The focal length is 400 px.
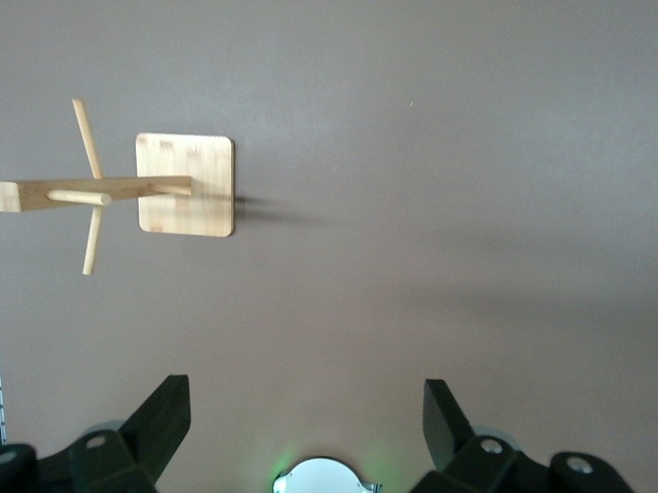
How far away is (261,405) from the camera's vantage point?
727mm

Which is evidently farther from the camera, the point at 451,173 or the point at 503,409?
the point at 503,409

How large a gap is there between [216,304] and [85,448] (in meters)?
0.610

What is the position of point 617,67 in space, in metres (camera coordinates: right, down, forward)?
(0.409, -0.264, 0.567)

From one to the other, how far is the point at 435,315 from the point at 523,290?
0.481ft

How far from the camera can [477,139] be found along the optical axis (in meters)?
0.604

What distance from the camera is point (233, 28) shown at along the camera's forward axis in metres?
0.605

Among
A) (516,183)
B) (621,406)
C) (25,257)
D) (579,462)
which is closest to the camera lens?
(579,462)

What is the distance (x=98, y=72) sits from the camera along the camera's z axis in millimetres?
637

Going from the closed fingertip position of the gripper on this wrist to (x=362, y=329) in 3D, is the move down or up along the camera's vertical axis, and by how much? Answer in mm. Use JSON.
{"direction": "down", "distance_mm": 71}

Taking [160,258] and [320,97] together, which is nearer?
[320,97]

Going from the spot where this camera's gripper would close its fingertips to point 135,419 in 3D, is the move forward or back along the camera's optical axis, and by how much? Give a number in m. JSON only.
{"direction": "back", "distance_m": 0.046}

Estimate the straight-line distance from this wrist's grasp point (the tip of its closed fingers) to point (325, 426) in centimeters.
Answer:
61.5

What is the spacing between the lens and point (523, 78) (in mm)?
581

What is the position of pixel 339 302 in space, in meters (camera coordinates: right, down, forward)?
(0.013, 0.087, 0.675)

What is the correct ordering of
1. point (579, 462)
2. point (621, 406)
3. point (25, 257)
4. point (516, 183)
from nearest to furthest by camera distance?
point (579, 462) < point (516, 183) < point (621, 406) < point (25, 257)

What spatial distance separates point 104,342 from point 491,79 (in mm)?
797

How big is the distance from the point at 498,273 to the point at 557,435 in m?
0.313

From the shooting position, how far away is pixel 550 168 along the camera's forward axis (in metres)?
0.602

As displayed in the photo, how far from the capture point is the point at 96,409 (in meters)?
0.762

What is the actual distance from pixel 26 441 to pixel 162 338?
384 mm

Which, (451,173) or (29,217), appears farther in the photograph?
(29,217)

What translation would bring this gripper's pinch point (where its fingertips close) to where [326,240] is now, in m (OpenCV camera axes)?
(0.001, -0.079, 0.492)

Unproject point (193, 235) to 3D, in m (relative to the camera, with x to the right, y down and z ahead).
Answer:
(-0.235, -0.026, 0.676)

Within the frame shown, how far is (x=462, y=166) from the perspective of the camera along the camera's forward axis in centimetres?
61.4

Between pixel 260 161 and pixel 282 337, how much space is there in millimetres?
301

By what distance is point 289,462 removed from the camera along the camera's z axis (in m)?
0.745
